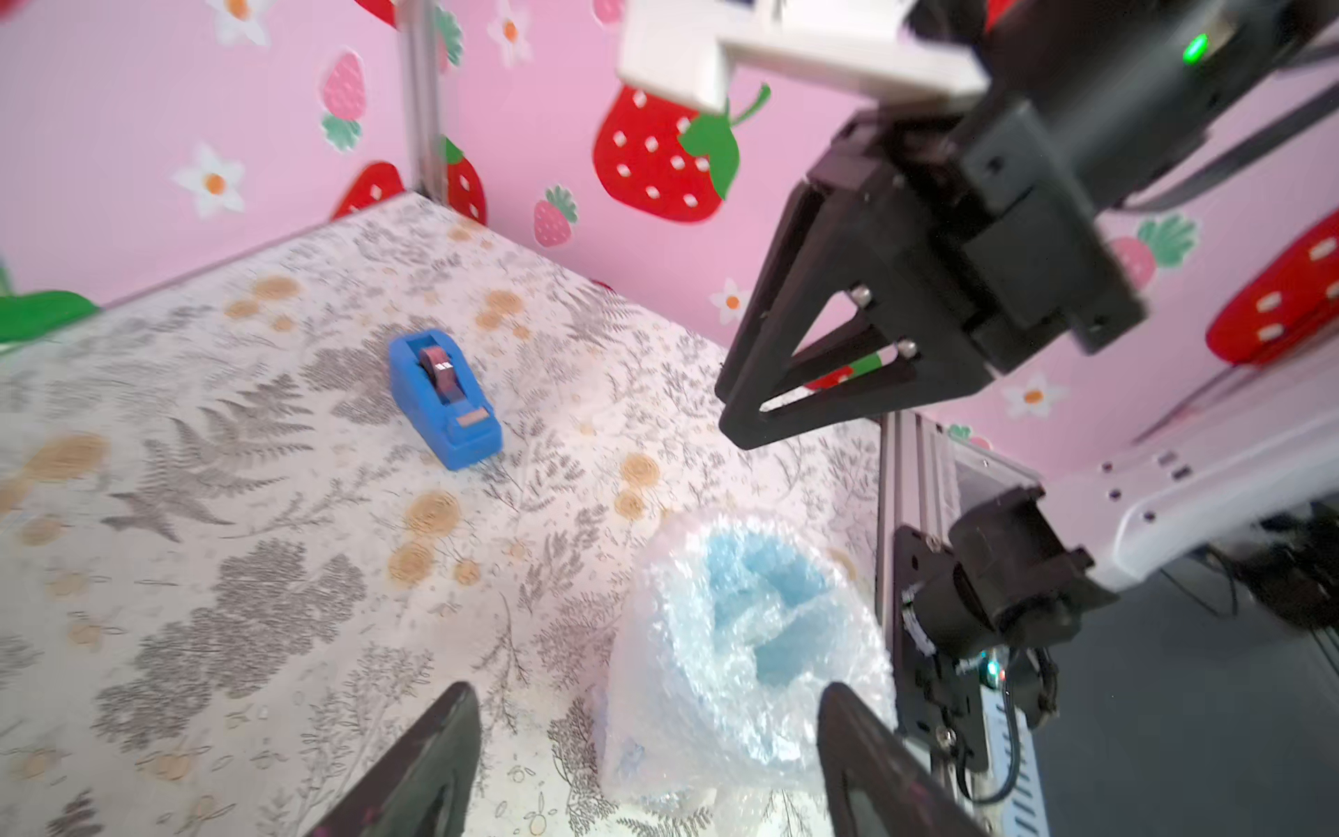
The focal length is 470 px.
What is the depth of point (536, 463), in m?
0.408
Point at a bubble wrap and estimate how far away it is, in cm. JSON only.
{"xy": [746, 623], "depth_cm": 19.5}
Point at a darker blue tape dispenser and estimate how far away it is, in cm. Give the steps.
Location: (434, 385)
Endpoints: (406, 336), (476, 462)
Size in pixels = √((476 − 406)² + (462 − 336)²) = 144 px
Physical size ≈ 11.4 cm
Depth = focal length × physical size / size in pixels = 470 × 11.4 / 144 = 37.2 cm
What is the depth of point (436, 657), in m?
0.298
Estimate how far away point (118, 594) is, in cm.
27.6
